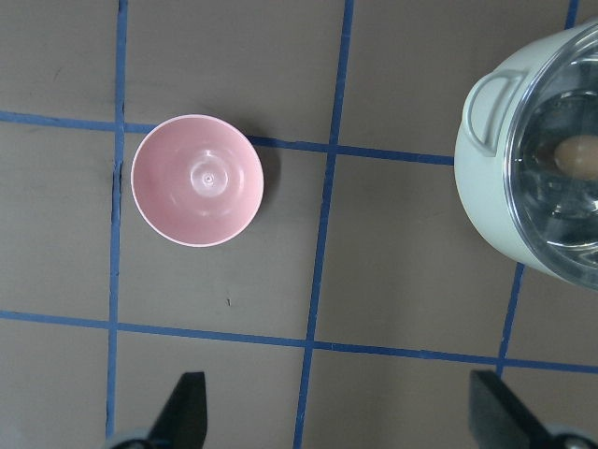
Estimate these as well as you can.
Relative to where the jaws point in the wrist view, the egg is 10.0 cm up.
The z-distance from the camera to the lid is 44.4 cm.
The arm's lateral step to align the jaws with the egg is 25.9 cm right.
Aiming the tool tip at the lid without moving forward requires 24.5 cm right and 8.6 cm up.
